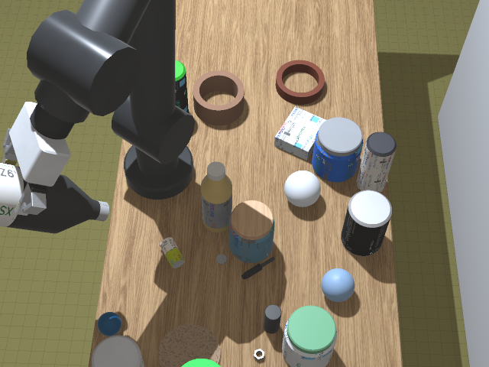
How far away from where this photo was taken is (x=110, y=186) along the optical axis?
7.822 feet

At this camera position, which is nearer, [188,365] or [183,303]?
[188,365]

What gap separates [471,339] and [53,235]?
1.213 metres

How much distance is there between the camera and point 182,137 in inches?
53.20

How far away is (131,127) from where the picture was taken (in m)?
1.320

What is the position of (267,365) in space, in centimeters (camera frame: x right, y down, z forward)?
(3.7, 29.8, 127.4)

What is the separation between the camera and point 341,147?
1396 millimetres

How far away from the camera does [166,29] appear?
1.148 meters

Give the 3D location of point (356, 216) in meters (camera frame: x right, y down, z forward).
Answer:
(0.187, 0.056, 1.304)

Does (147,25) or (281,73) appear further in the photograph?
(281,73)

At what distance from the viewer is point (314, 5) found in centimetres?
172.8

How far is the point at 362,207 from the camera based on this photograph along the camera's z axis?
1.314 meters

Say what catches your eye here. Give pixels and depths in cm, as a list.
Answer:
- box [299, 133]: 149.6 cm
- can [376, 162]: 136.5 cm

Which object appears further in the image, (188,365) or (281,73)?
(281,73)

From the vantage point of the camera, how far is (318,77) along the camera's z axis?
1.582 metres

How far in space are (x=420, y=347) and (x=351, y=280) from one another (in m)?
0.906

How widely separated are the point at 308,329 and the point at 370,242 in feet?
0.713

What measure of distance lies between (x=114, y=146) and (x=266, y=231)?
1.262 metres
